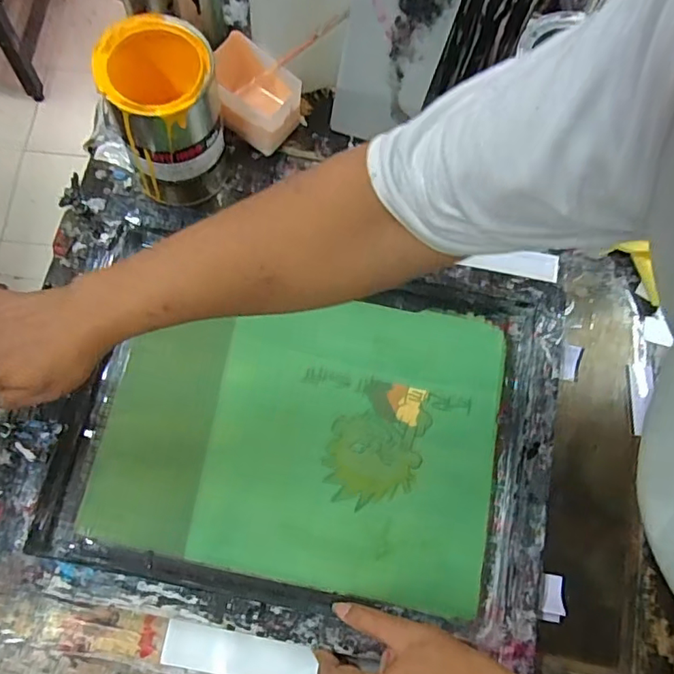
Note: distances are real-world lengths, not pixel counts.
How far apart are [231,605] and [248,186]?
463 millimetres

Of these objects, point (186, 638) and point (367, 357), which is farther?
point (367, 357)

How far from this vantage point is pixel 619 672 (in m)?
0.492

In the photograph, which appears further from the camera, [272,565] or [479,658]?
[272,565]

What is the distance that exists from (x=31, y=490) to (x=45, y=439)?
49mm

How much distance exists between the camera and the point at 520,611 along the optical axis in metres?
0.468

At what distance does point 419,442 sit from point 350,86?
1.238 ft

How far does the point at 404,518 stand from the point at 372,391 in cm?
13.6

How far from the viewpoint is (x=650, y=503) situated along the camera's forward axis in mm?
406

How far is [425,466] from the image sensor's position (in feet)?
1.770

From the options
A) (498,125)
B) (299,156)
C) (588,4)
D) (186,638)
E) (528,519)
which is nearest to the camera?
(498,125)

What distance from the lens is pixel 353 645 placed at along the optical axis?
1.450ft

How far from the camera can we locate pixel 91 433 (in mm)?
517

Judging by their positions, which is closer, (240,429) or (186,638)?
(186,638)

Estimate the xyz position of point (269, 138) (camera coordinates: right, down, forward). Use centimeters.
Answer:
(-7.7, -21.6, 61.7)

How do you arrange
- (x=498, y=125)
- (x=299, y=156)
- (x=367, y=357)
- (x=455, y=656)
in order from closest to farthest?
(x=498, y=125)
(x=455, y=656)
(x=367, y=357)
(x=299, y=156)

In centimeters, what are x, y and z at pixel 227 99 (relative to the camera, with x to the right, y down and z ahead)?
(-11.9, -25.0, 59.8)

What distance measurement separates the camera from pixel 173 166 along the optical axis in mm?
564

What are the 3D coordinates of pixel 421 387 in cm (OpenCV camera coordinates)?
(9.0, 5.8, 57.0)

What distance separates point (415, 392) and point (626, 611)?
1.015 feet

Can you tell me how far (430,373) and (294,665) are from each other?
0.322 meters

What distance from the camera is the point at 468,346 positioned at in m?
0.578

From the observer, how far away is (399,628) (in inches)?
16.63
